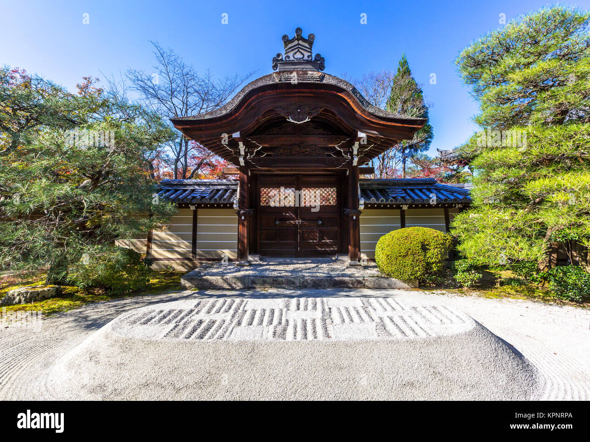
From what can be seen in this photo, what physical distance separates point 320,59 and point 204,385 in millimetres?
7151

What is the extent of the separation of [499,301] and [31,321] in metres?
8.32

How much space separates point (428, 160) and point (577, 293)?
1625 centimetres

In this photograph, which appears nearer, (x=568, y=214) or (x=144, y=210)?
(x=568, y=214)

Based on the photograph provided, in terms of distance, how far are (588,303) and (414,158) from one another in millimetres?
16730

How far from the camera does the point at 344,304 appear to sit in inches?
130

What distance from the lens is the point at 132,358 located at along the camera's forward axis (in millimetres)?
2227

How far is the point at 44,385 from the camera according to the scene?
225 cm

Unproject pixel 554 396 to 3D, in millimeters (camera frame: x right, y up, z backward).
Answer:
(2253, -1524, -2117)

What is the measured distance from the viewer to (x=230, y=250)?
815cm

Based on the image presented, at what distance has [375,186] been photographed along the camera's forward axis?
8.74 metres

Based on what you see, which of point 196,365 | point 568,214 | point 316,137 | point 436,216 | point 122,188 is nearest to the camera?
point 196,365

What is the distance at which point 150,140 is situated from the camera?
497cm

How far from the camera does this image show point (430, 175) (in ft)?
60.0

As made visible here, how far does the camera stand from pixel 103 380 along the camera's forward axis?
210cm

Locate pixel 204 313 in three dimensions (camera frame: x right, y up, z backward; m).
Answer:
(-1.09, -1.12, -2.96)

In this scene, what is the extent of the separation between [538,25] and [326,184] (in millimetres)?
5327

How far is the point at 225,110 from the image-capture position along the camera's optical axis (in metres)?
5.53

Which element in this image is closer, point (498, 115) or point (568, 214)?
point (568, 214)

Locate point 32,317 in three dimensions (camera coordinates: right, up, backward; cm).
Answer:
(-432, -159, -400)

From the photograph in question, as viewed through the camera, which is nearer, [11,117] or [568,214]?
[568,214]

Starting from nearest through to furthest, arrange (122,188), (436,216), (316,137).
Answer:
(122,188) < (316,137) < (436,216)

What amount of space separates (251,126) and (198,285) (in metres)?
3.89
